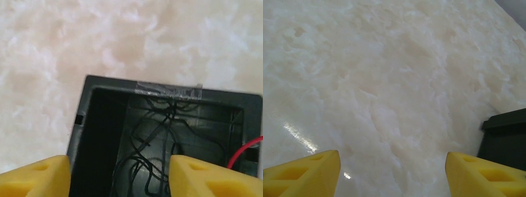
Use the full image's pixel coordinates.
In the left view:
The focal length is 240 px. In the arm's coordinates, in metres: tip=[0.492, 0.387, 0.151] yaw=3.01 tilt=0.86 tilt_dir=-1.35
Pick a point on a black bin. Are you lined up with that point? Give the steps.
Black bin: at (106, 89)
Spot straight below the gripper: (175, 163)
Gap right in the picture ~ -0.032 m
Gap up in the picture ~ 0.052 m
Picture right, in the arm's axes = (cos(yaw), sin(yaw)) = (cos(3.01), sin(3.01)) = (-0.991, 0.131)
Picture up, in the arm's axes = (-sin(yaw), cos(yaw)) = (-0.131, -0.991)
Move = gap right * picture right + gap up * picture up = -0.032 * (-0.991, 0.131) + 0.052 * (-0.131, -0.991) = (0.025, -0.056) m
Target = tip + move = (0.492, 0.387) + (0.025, -0.056) = (0.517, 0.331) m
Distance to move = sqrt(0.025**2 + (-0.056)**2) = 0.061 m
Lined up (within 0.02 m)? 0.061 >= 0.02, so no
